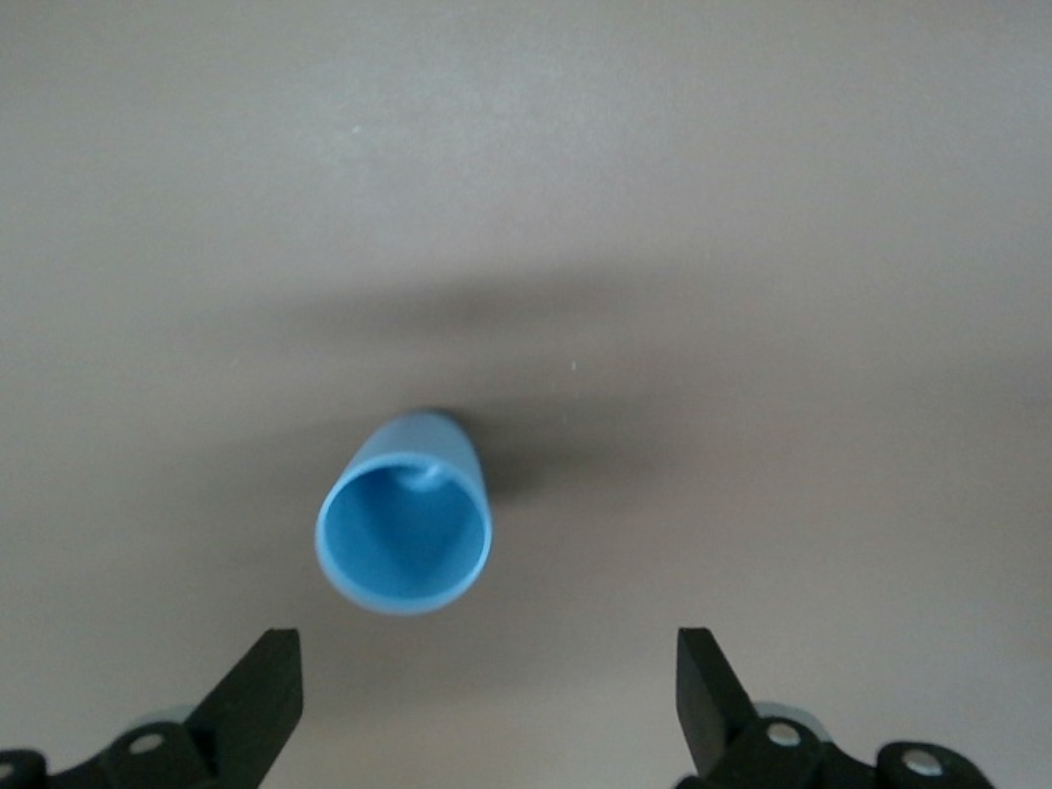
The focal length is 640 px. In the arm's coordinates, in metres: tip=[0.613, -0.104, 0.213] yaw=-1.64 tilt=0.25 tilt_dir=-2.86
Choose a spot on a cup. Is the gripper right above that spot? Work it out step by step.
Cup: at (403, 533)
Going straight down, the gripper lands at: (479, 385)
Gap right in the picture ≈ -0.048 m
Gap up in the picture ≈ -0.073 m
Picture right, in the arm's axes = (cos(yaw), sin(yaw)) = (cos(-1.64), sin(-1.64)) = (-0.069, -0.998)
Picture up, in the arm's axes = (-sin(yaw), cos(yaw)) = (0.998, -0.069)
Move = gap right · picture right + gap up · picture up = -0.048 · (-0.069, -0.998) + (-0.073) · (0.998, -0.069) = (-0.070, 0.053) m
Target = tip + move = (0.613, -0.104) + (-0.070, 0.053) = (0.543, -0.051) m
Distance to move = √((-0.070)² + 0.053²) = 0.088 m
Lined up (within 0.02 m)? 0.088 ≥ 0.02, so no
